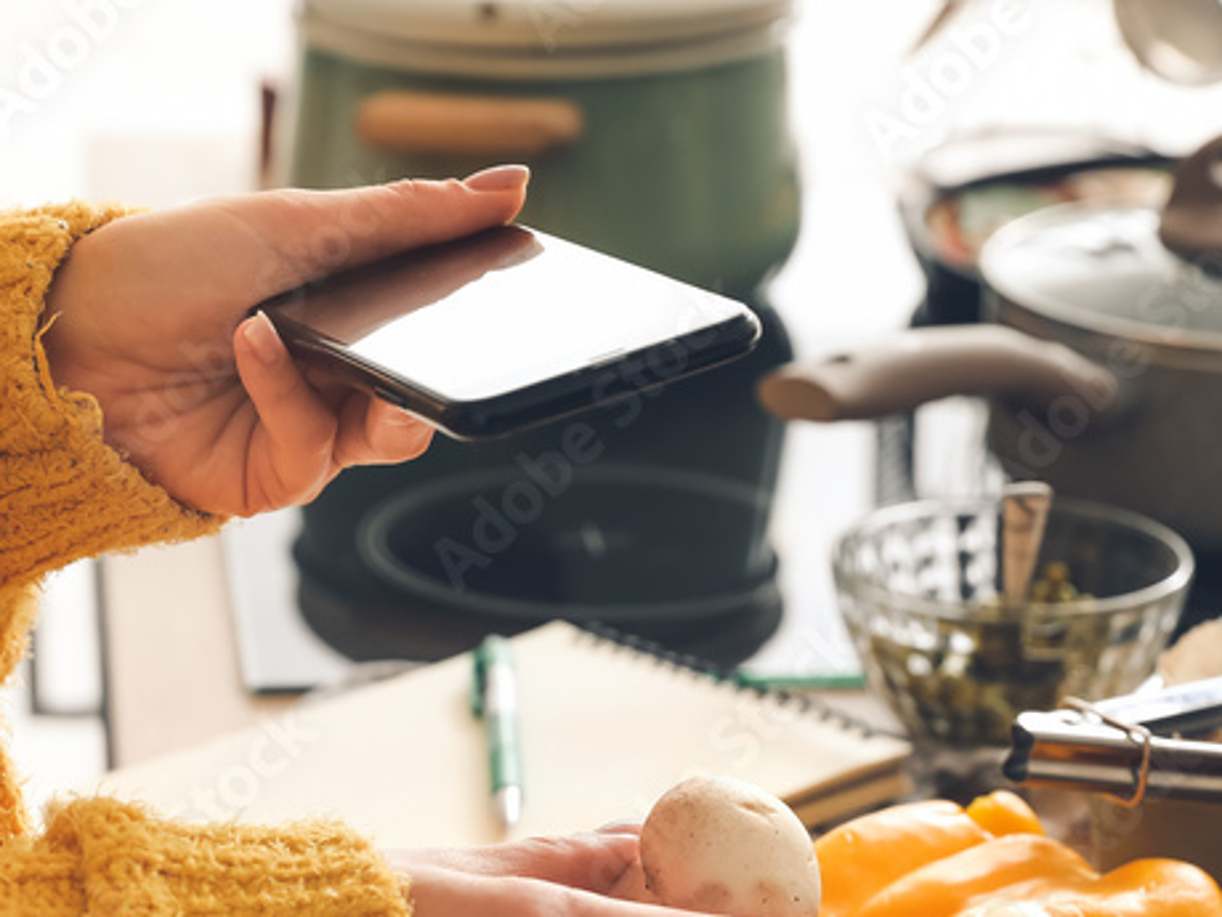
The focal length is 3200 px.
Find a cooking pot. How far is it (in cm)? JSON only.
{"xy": [1207, 338], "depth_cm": 114.2}
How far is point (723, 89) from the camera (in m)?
1.205
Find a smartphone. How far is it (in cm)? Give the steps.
Position in the image: (506, 330)
Opposite edges: (277, 330), (755, 330)
Size in pixels = 755 − 277 = 478 px
Physical size ≈ 11.9 cm
Distance from the camera = focal length × physical size / size in pixels = 3200 × 11.9 / 478 = 79.7 cm
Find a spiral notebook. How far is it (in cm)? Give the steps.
Position in the image: (567, 750)
Opposite edges: (104, 782), (901, 742)
Size in pixels = √((901 − 104)² + (782 − 742)²) = 798 px
Physical size ≈ 27.4 cm
Distance from the camera = focal length × physical size / size in pixels = 3200 × 27.4 / 798 = 109.9 cm
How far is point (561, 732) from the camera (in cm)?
111.3
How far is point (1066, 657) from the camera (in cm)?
107.7
